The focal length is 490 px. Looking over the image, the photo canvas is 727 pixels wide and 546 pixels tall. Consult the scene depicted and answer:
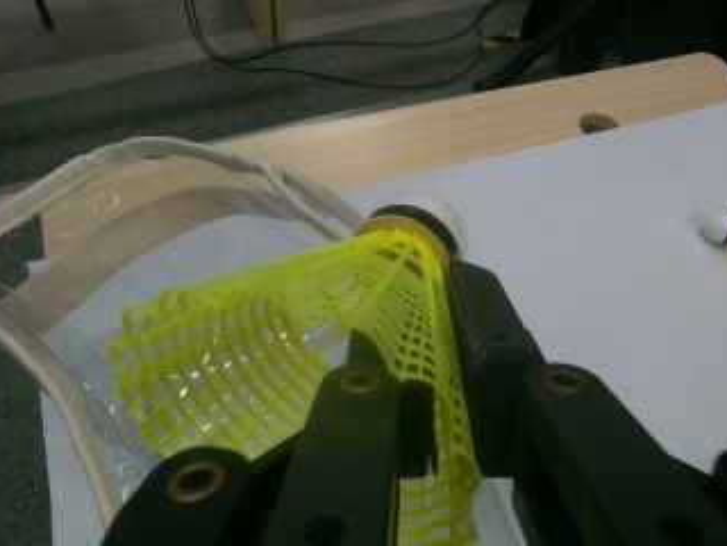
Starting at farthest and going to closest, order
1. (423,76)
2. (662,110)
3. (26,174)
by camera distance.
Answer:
(423,76)
(26,174)
(662,110)

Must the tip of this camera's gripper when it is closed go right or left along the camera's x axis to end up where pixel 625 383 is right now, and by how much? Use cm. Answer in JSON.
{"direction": "right", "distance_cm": 18.4}

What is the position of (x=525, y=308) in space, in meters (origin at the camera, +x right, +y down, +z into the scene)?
(0.130, 0.028, 0.388)

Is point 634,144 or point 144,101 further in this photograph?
point 144,101

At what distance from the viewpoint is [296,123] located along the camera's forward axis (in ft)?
4.649

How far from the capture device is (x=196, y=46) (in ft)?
5.005

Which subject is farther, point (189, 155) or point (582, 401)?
point (189, 155)

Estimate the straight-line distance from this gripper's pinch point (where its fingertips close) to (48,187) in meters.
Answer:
0.212

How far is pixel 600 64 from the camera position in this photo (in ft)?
5.180

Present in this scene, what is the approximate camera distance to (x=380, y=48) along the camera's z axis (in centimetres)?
161.4

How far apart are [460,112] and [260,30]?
1280 mm

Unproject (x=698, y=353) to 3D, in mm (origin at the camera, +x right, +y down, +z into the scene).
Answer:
(269, 65, 380)

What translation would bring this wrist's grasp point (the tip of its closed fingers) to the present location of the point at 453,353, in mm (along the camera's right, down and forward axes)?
(2, 7, -22)

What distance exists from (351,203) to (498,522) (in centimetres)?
26.4

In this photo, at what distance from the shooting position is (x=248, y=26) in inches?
62.78

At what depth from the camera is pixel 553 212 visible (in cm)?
43.9

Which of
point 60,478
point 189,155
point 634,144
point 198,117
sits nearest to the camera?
point 189,155

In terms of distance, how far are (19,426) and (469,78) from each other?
1.501 m

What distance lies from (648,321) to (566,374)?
38.0 cm

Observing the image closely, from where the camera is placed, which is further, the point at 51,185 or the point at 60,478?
the point at 60,478

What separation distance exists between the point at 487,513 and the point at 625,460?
0.944ft

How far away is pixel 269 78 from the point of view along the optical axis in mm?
1491

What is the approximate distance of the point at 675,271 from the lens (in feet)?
1.371

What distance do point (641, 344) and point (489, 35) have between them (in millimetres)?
1620

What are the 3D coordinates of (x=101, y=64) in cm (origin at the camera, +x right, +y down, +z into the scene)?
(-75.7, -60.1, 145.4)

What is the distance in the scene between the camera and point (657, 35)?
4.409 feet

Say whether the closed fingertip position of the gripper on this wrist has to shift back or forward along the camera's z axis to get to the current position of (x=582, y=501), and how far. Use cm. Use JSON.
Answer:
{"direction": "back", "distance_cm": 6.1}
